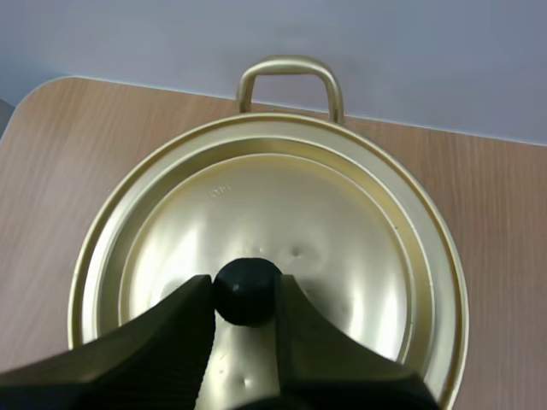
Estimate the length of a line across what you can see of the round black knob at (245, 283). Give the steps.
Actual span: about 2.5 cm
Edges: (239, 324), (250, 258)
Apparent span = sqrt((250 - 239)^2 + (324 - 258)^2) = 67 px
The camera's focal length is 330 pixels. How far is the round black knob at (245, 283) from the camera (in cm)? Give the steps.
Depth = focal length * actual span / apparent span = 330 * 2.5 / 67 = 12.3 cm
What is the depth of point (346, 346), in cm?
6.7
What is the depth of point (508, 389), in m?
0.189
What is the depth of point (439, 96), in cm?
20.1
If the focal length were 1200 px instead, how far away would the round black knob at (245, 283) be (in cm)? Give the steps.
Depth = focal length * actual span / apparent span = 1200 * 2.5 / 67 = 44.8 cm
